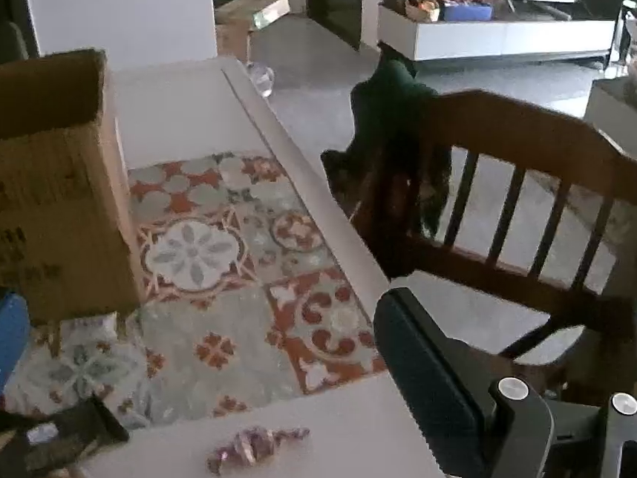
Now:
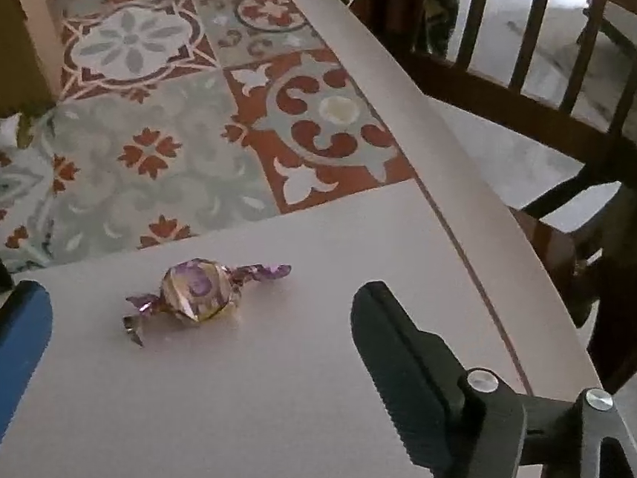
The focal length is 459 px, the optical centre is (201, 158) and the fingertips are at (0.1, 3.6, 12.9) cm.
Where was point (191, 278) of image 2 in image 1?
[251, 438]
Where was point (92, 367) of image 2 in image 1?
out of view
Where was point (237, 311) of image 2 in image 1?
[277, 458]
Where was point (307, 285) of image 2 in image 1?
[321, 441]
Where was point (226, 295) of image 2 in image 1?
[273, 448]
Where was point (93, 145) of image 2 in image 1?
[174, 342]
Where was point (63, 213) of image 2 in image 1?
[157, 391]
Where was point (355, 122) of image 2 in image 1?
[355, 329]
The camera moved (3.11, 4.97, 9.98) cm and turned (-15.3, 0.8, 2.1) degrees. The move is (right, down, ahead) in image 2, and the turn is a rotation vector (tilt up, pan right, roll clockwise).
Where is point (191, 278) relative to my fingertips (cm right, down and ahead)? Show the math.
In image 1: (251, 438)
Lens distortion: too large to triangulate
Depth ≈ 14.2 cm
Right of the camera = (x − centre x) × depth ÷ focal length = (191 − 201) × 14.2 ÷ 459 = -0.3 cm
Down from the camera = (y − centre y) × depth ÷ focal length = (278 − 158) × 14.2 ÷ 459 = 3.7 cm
Offset = (right, down, depth) − fingertips = (-0.3, 3.7, 14.2) − (0.1, 3.6, 12.9) = (-0.4, 0.1, 1.3) cm
Between the fingers? maybe
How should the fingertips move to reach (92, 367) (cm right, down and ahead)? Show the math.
In image 1: out of view, so can't triangulate
Depth ≈ 14.0 cm
Right of the camera ≈ -3.7 cm
Down from the camera ≈ 7.1 cm
Offset = (right, down, depth) − fingertips = (-3.7, 7.1, 14.0) − (0.1, 3.6, 12.9) = (-3.8, 3.5, 1.1) cm
Between the fingers? no
